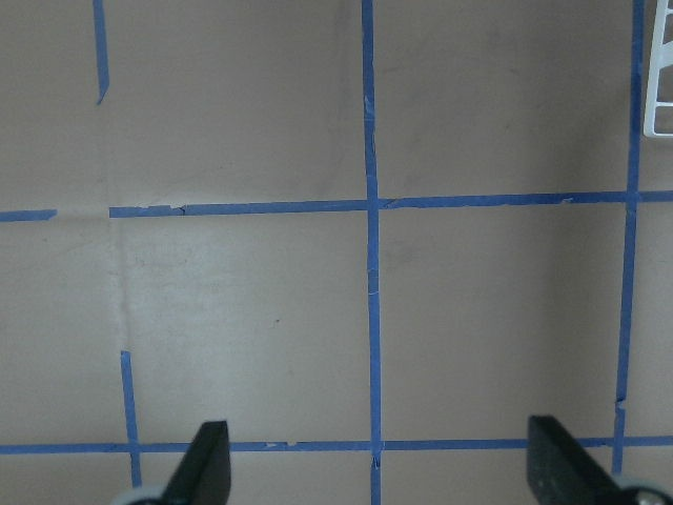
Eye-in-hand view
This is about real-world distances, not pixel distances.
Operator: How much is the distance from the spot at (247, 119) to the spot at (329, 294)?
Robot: 7.1 inches
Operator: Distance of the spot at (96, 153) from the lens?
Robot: 18.1 inches
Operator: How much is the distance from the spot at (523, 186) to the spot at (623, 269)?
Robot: 4.9 inches
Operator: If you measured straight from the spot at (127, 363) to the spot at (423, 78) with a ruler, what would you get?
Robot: 15.5 inches
